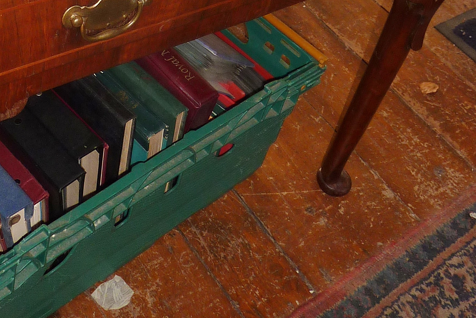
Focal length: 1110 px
<question>Does the green book at (x=144, y=121) fall at a range of less than 3 m from the camera?</question>
<answer>yes</answer>
<question>Give me the range from the camera to the green plastic crate at (x=103, y=225). (in m) Round it.</question>
<answer>1.3 m</answer>
<question>how much further is the surface at (x=430, y=317) than the black book at (x=44, y=160) from the cam
(in m) Round it.</question>
<answer>0.2 m</answer>
